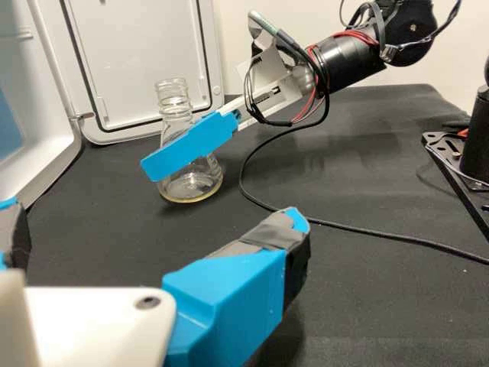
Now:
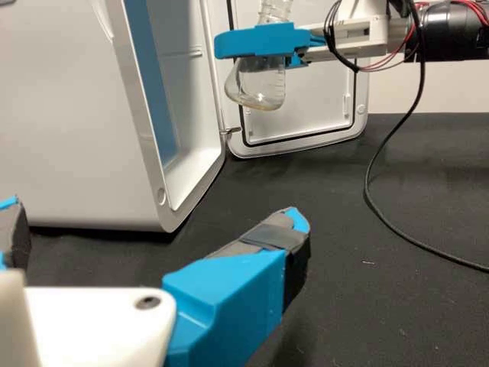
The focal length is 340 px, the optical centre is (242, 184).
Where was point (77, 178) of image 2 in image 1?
out of view
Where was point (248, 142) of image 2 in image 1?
[105, 128]
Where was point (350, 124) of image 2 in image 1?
[208, 104]
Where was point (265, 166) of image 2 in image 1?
[125, 150]
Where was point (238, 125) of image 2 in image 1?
[90, 111]
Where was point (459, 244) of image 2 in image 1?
[273, 199]
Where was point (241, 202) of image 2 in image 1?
[92, 188]
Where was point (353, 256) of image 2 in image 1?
[187, 222]
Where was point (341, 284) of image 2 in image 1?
[169, 247]
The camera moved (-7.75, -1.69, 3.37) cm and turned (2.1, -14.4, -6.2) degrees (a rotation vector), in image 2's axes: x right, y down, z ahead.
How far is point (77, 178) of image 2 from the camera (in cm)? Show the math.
Match in image 1: out of view, so can't triangulate
Estimated depth ≈ 35.2 cm
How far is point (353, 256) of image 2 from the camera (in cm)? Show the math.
Match in image 1: (187, 222)
Lens distortion: small
Corrected for the turn = (187, 222) rotated by (-2.1, 14.4, 6.2) degrees = (268, 233)
Disparity in x = 268 − 353 = -85 px
Pixels from centre = 268 − 242 = 26 px
Depth = (focal length × move right − pixels from centre × move ahead) ÷ disparity = (340 × (-7.75) − 26 × 3.37) ÷ (-85) = (-2635 − 87.62) ÷ (-85) = -2722.62 ÷ (-85) = 32.0 cm
